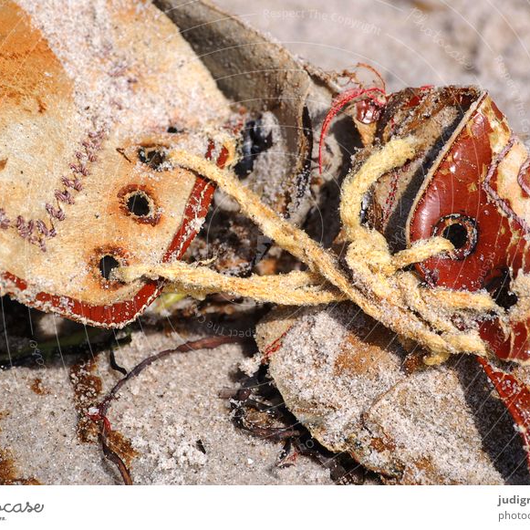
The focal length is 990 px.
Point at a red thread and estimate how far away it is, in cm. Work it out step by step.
Location: (341, 104)
Opposite edges: (317, 167), (371, 87)
Size in the image = √((371 − 317)² + (167 − 87)²) = 97 px
True size ≈ 2.2 cm
Distance from the camera = focal length × true size ÷ size in the image = 990 × 2.2 ÷ 97 = 22.5 cm
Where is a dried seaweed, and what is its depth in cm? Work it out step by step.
Location: (130, 375)
Opposite edges: (101, 444), (207, 337)
Size in the image = √((207 − 101)² + (444 − 337)²) = 151 px
True size ≈ 3.4 cm
Distance from the camera = focal length × true size ÷ size in the image = 990 × 3.4 ÷ 151 = 22.3 cm
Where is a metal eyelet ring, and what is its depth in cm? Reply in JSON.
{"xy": [458, 233], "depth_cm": 21.8}
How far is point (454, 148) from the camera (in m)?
0.21
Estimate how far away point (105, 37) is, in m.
0.24
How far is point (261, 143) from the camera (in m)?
0.24
